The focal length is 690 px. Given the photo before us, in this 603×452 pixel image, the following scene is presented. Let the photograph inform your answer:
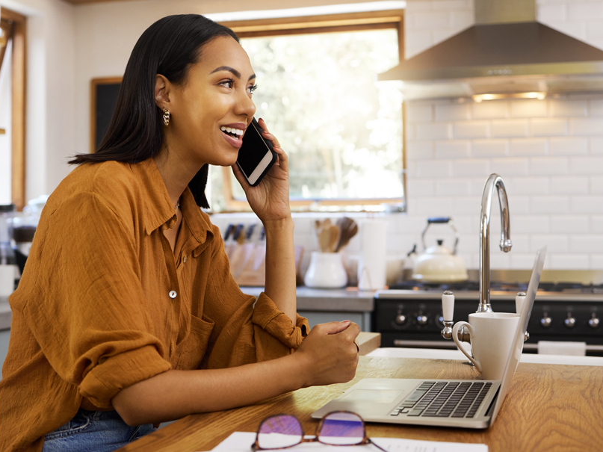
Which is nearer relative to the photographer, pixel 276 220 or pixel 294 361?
pixel 294 361

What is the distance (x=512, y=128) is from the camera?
3.68 m

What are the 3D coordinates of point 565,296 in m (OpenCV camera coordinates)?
(1.12, 0.30, 2.98)

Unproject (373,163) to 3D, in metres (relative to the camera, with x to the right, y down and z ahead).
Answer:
(0.42, -0.36, 4.03)

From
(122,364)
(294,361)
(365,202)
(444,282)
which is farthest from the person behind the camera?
(365,202)

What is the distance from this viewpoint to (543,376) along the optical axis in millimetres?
1430

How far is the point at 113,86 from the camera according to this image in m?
4.18

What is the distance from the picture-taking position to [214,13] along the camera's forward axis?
13.4 feet

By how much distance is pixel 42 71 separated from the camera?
13.0 ft

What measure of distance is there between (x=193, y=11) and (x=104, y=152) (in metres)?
3.05

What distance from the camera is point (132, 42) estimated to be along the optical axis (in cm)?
414

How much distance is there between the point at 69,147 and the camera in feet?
13.7

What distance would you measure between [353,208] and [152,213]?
2814mm

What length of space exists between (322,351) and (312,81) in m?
3.11

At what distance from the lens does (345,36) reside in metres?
4.05

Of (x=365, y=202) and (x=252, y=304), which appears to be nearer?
(x=252, y=304)

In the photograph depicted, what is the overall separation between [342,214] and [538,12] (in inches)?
58.0

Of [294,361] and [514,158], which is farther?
[514,158]

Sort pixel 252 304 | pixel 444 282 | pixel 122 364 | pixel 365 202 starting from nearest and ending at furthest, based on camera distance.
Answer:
pixel 122 364
pixel 252 304
pixel 444 282
pixel 365 202

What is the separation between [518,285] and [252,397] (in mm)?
2443

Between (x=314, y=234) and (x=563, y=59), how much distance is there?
151 centimetres

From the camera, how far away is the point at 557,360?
1.69 metres

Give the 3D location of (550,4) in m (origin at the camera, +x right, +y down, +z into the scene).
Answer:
(1.28, -1.14, 3.61)
